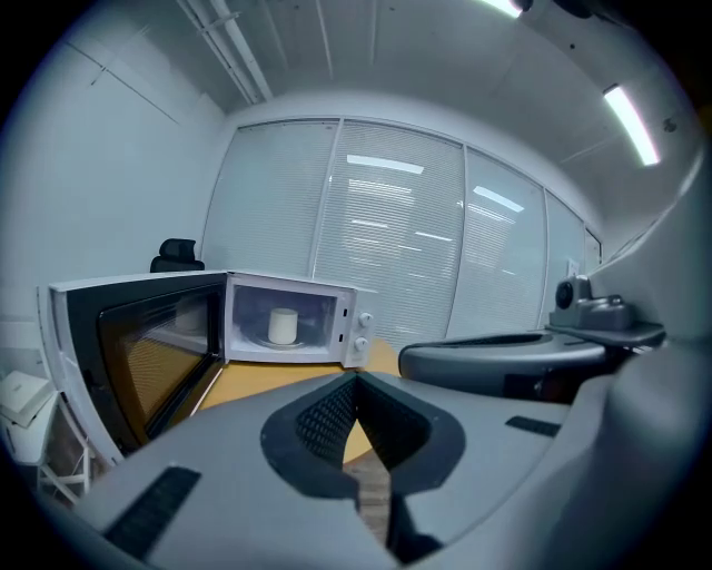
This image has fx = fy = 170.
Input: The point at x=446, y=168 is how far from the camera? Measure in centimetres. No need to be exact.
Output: That's 116 cm.
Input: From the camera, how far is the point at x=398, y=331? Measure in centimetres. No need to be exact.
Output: Approximately 123 cm.
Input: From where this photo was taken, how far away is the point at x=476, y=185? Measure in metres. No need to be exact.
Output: Depth: 1.16 m.
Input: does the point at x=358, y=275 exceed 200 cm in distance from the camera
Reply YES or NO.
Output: NO.
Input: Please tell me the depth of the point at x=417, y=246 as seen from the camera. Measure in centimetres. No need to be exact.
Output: Approximately 120 cm.
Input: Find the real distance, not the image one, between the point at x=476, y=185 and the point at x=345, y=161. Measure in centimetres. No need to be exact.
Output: Roughly 115 cm in a straight line.
